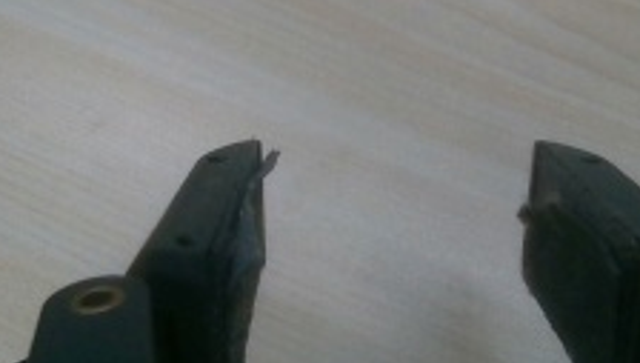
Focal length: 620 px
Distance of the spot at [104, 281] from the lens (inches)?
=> 2.8 inches
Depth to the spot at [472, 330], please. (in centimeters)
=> 13.8 centimeters
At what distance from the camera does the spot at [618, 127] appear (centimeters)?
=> 15.4 centimeters
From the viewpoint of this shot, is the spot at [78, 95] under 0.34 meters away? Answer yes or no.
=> Yes
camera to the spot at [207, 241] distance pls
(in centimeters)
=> 7.3 centimeters
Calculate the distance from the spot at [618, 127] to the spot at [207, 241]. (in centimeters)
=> 12.1 centimeters
